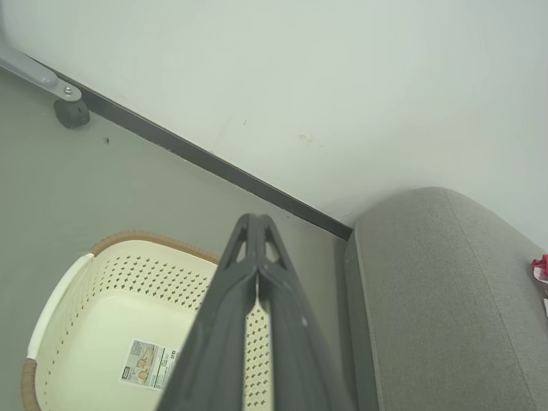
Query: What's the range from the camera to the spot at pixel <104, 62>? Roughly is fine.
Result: 565 millimeters.
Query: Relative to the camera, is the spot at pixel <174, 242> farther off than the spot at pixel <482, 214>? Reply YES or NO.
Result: NO.
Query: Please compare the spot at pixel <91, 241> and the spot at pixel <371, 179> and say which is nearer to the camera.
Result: The spot at pixel <91, 241>.
